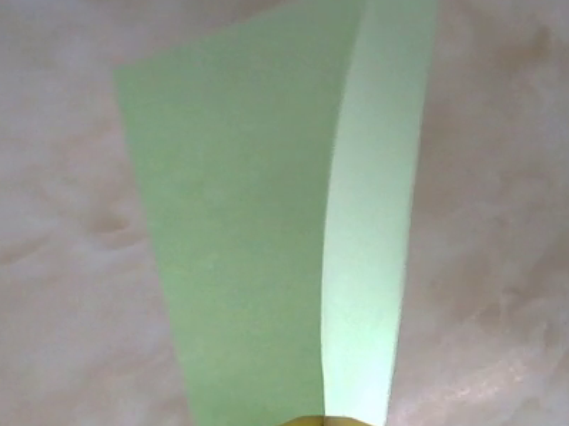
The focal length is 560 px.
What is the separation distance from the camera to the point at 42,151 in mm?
195

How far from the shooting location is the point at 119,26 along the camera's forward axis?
0.608 feet

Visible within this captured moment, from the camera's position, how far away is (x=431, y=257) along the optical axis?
0.191 m

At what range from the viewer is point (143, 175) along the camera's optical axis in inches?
7.64

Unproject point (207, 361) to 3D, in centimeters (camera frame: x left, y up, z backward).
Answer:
(2.8, -5.4, -20.5)

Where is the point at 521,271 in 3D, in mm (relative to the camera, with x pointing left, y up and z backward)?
(-82, -20, -189)

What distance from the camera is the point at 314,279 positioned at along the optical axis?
0.195 meters

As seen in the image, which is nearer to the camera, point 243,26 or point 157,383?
point 243,26

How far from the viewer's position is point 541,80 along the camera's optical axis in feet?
0.581

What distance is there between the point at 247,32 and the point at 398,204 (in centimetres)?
7.5

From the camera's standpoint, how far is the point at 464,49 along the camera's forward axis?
0.178 metres

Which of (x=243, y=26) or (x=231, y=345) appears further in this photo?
(x=231, y=345)

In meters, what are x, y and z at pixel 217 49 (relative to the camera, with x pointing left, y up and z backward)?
(0.021, 0.053, -0.184)

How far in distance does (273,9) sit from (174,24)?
32 millimetres

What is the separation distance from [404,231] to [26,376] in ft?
0.489

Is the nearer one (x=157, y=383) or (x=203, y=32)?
(x=203, y=32)

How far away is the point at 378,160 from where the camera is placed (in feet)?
0.611

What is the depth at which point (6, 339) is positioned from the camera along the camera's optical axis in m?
0.209

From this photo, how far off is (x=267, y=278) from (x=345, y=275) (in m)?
0.027

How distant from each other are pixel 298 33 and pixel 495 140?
2.87 inches

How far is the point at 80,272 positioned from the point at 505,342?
0.503ft
